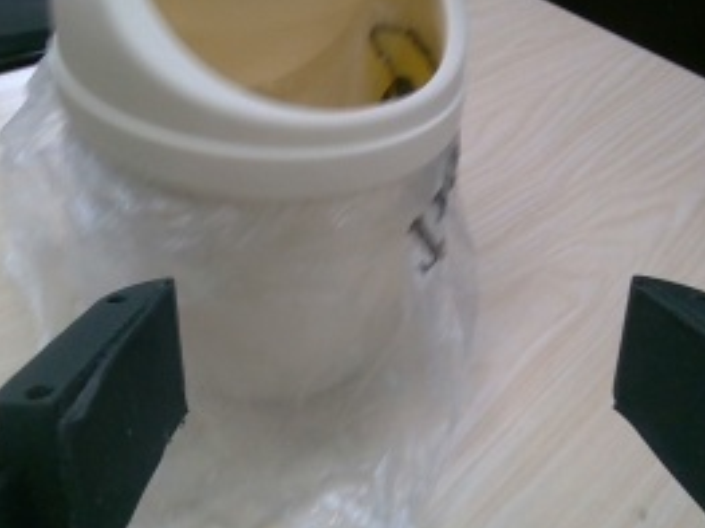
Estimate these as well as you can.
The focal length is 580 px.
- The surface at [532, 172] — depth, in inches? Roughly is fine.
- 15 in
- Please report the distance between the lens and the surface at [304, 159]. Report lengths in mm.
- 153 mm
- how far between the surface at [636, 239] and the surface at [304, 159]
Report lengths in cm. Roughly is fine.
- 27 cm
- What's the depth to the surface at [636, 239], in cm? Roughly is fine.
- 36 cm
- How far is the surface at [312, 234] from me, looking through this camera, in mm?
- 175 mm
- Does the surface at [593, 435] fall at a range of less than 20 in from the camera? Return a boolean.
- true
